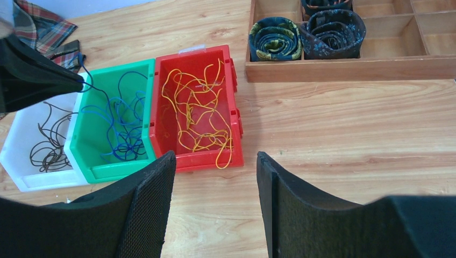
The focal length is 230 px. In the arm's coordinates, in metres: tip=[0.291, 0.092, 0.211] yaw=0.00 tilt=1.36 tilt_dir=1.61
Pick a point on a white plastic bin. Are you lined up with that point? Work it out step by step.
White plastic bin: at (32, 180)
Spot straight below the gripper: (249, 207)
Error right in the picture ≈ -0.336 m
Error up in the picture ≈ 0.042 m
Picture right, in the arm's axes = (cos(yaw), sin(yaw)) = (cos(0.00), sin(0.00)) = (1.000, 0.000)
Picture up, in the arm's axes = (-sin(yaw), cos(yaw)) = (0.000, 1.000)
Move = error right * picture right + error up * picture up = -0.336 * (1.000, 0.000) + 0.042 * (0.000, 1.000) = (-0.336, 0.042) m
Goal = tip + move = (0.291, 0.092) + (-0.336, 0.042) = (-0.045, 0.134) m
Length of the move = sqrt((-0.336)^2 + 0.042^2) = 0.339 m
Lined up (within 0.02 m)? 0.339 >= 0.02, so no
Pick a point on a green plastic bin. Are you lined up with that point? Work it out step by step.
Green plastic bin: at (89, 144)
Spot straight below the gripper: (249, 207)
Error right in the picture ≈ -0.235 m
Error up in the picture ≈ 0.088 m
Picture right, in the arm's axes = (cos(yaw), sin(yaw)) = (cos(0.00), sin(0.00)) = (1.000, 0.000)
Picture up, in the arm's axes = (-sin(yaw), cos(yaw)) = (0.000, 1.000)
Move = error right * picture right + error up * picture up = -0.235 * (1.000, 0.000) + 0.088 * (0.000, 1.000) = (-0.235, 0.088) m
Goal = tip + move = (0.291, 0.092) + (-0.235, 0.088) = (0.056, 0.180) m
Length of the move = sqrt((-0.235)^2 + 0.088^2) = 0.251 m
Lined up (within 0.02 m)? 0.251 >= 0.02, so no
